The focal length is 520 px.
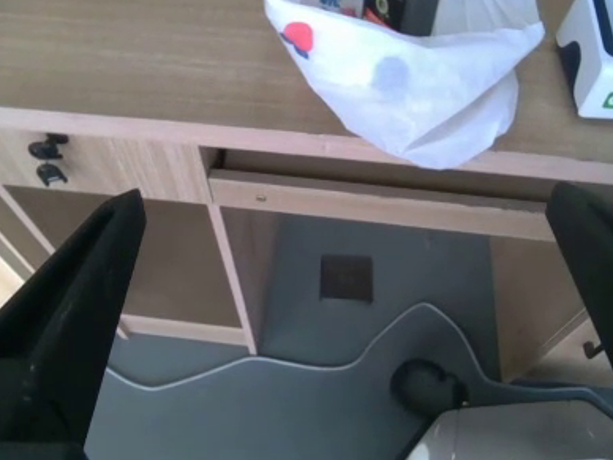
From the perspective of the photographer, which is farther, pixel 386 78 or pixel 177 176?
pixel 177 176

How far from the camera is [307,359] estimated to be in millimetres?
1058

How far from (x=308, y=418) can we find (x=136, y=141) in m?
0.684

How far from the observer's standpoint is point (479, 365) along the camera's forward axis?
104.7 cm

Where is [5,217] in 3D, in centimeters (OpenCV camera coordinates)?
(-40.7, -1.6, 69.4)

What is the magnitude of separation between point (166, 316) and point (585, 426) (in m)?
0.715

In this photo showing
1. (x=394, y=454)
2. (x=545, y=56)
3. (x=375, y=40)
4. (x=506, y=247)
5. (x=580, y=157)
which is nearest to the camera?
(x=375, y=40)

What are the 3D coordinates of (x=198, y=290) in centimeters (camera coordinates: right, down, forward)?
(-20.8, 11.8, 100.2)

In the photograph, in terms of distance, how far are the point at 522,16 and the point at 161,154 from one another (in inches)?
14.80

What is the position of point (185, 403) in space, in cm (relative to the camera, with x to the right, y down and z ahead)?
(-23.6, 34.1, 101.4)

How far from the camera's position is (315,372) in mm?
1044

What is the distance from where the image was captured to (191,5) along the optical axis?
0.549 meters

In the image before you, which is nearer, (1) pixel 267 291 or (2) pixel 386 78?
(2) pixel 386 78

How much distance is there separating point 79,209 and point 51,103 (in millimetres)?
385

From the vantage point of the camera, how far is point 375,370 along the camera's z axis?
3.428 feet

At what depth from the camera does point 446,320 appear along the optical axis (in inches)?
43.36

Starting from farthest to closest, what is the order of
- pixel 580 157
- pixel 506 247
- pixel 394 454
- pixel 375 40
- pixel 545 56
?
pixel 506 247, pixel 394 454, pixel 545 56, pixel 580 157, pixel 375 40

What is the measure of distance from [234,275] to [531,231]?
0.411m

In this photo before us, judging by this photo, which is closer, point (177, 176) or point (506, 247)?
point (177, 176)

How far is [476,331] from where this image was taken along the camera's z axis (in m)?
1.084

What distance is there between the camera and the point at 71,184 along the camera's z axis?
0.576m

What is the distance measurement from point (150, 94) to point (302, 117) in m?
0.143

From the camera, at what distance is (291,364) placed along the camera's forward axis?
3.454 ft
